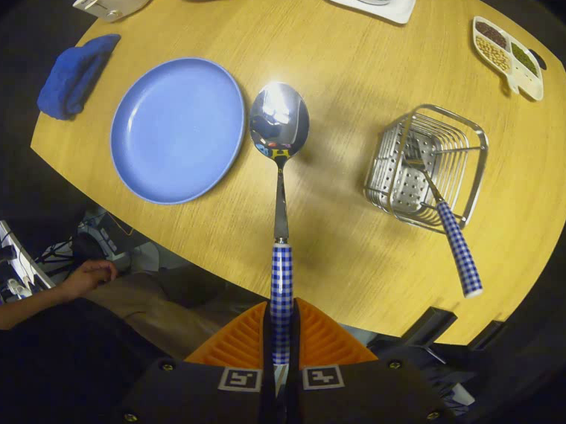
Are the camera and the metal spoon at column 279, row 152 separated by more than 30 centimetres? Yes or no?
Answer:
no
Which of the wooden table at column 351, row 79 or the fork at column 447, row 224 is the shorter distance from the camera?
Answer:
the fork
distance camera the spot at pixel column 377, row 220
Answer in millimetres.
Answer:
Its depth is about 261 millimetres.
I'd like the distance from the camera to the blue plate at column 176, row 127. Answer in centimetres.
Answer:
It's 27.4 centimetres away.
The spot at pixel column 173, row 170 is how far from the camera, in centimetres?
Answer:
It's about 28.1 centimetres away.
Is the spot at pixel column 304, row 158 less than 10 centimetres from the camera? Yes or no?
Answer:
no
